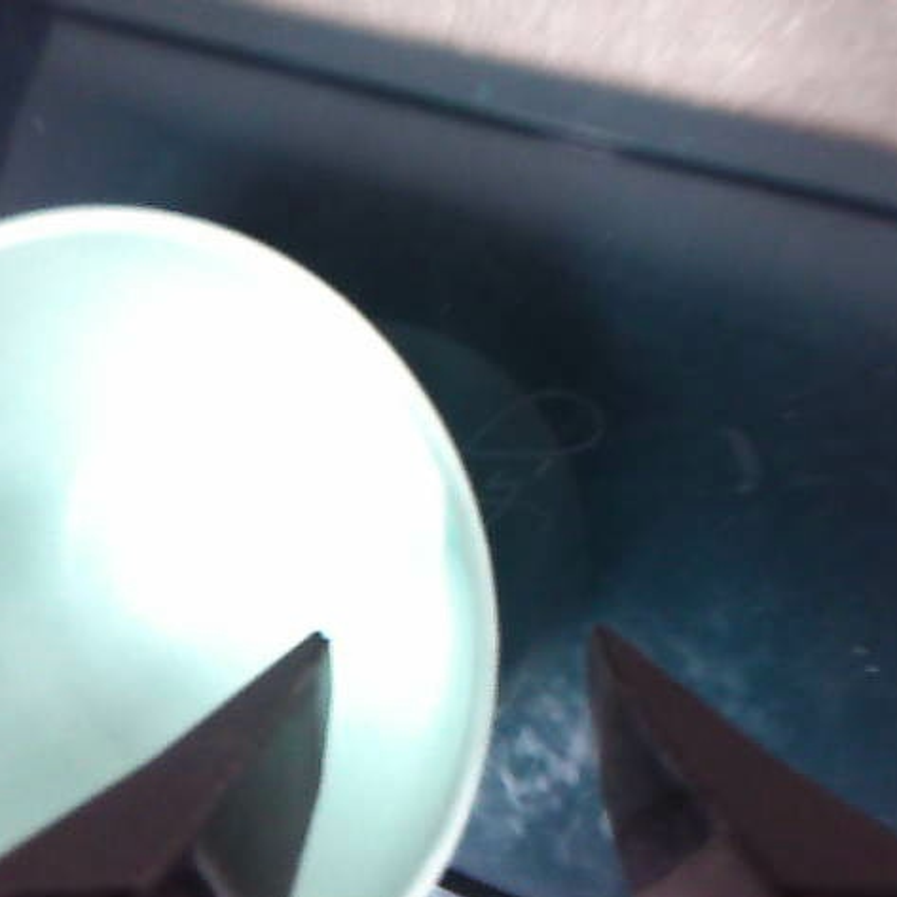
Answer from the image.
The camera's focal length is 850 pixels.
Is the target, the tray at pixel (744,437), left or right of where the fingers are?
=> right
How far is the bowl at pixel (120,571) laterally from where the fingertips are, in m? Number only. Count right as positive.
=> -0.069
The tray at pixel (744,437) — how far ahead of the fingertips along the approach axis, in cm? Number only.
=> 4.0
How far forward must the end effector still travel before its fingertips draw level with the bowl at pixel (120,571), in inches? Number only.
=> 2.0
